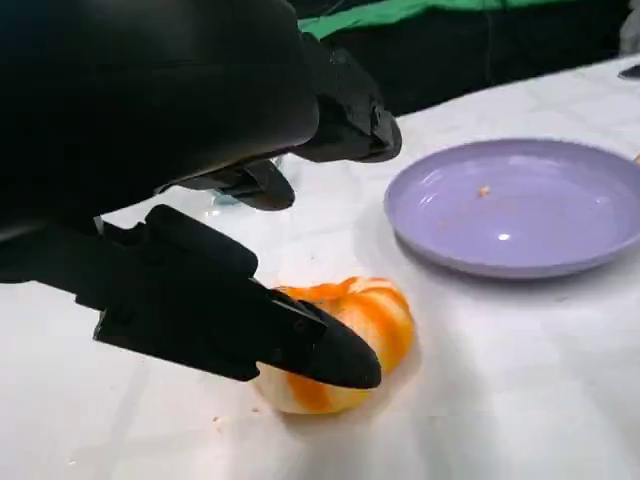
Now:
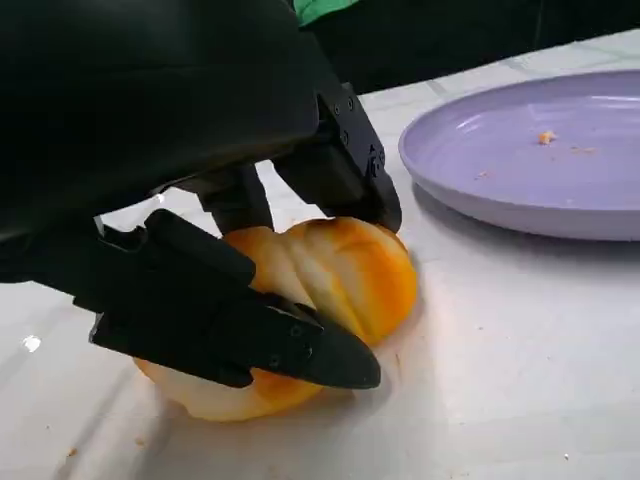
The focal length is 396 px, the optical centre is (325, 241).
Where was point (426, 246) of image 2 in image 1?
[405, 280]
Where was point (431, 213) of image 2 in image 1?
[407, 254]
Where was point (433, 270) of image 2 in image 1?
[410, 297]
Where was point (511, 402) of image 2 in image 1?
[454, 374]
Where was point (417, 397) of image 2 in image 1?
[406, 375]
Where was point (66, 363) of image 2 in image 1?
[180, 368]
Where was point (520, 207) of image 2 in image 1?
[460, 262]
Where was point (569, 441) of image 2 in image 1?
[480, 391]
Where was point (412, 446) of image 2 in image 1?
[405, 399]
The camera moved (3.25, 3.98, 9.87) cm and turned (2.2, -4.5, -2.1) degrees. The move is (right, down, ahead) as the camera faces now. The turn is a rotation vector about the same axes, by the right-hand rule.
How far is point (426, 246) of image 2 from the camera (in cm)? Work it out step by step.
Same point in image 1: (405, 280)
Lens distortion: small
Corrected for the turn = (405, 280) rotated by (-2.2, 4.5, 2.1) degrees = (437, 300)
Disparity in y = 300 - 246 = 54 px
Pixels from centre = 300 - 241 = 59 px
Depth = (focal length × move down - pixels from centre × move ahead) / disparity = (396 × 3.98 - 59 × 9.87) / 54 = (1576.08 - 582.33) / 54 = 993.75 / 54 = 18.4 cm
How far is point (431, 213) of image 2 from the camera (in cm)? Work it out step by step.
Same point in image 1: (407, 254)
Lens distortion: small
Corrected for the turn = (407, 254) rotated by (-2.2, 4.5, 2.1) degrees = (439, 273)
Disparity in y = 273 - 213 = 60 px
Pixels from centre = 273 - 241 = 32 px
Depth = (focal length × move down - pixels from centre × move ahead) / disparity = (396 × 3.98 - 32 × 9.87) / 60 = (1576.08 - 315.84) / 60 = 1260.24 / 60 = 21.0 cm
